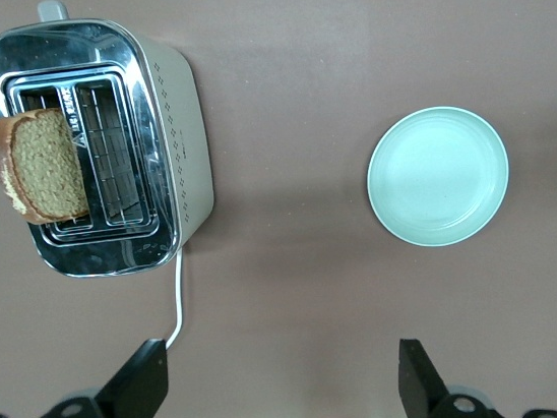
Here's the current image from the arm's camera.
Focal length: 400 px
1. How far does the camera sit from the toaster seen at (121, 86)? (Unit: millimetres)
361
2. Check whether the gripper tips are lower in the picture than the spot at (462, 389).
no
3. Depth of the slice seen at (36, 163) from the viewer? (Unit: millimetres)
352
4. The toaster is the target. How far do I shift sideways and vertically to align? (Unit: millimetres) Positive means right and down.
[-163, -147]
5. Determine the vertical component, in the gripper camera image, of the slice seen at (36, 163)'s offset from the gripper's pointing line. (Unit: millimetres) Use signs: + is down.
-77
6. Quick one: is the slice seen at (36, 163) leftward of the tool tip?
yes
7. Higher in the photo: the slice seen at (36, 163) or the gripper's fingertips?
the slice seen at (36, 163)
